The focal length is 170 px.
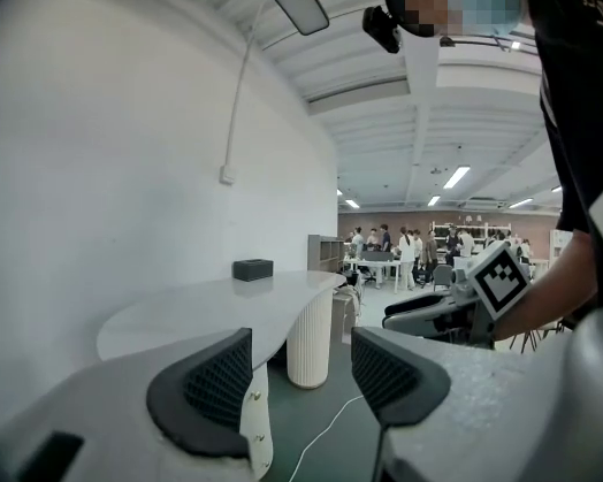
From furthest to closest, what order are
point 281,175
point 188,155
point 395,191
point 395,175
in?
point 395,191, point 395,175, point 281,175, point 188,155

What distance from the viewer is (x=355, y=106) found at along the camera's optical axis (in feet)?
5.35

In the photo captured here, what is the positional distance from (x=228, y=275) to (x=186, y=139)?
75.6 centimetres

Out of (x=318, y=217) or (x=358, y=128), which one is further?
(x=358, y=128)

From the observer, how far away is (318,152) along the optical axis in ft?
6.80

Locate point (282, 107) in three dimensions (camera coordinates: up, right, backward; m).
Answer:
(1.236, -0.180, -1.379)

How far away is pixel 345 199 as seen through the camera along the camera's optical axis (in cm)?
499.2

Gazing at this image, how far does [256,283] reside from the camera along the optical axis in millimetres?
876

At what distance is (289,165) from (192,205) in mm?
998

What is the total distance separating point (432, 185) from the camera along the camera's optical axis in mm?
4267

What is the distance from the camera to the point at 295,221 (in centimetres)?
160.7

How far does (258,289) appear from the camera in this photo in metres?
0.78

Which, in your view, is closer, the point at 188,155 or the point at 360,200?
the point at 188,155

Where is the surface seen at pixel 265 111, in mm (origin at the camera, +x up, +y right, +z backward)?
(1030, -290, -1181)

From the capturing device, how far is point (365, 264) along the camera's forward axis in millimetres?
4304

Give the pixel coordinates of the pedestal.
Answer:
(257, 420)

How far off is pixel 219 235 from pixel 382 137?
9.603 ft

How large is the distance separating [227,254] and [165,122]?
0.75 meters
